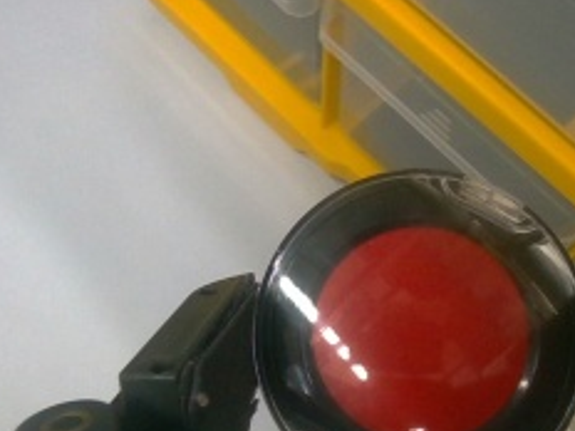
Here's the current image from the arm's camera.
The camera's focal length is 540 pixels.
to bring the drawer seen at <400, 142> to the red disc, closer to camera or farther from camera?
(A) farther
(B) closer
B

With the gripper camera view in mind, would the red disc be narrower than 6cm?
(A) Yes
(B) No
A

Image-space vertical direction needed to move the drawer seen at <400, 142> onto the red disc: up or down?
(A) down
(B) up
A

Which direction must the red disc be moved, horizontally, to be centred in the photograph?
(A) right
(B) left
B

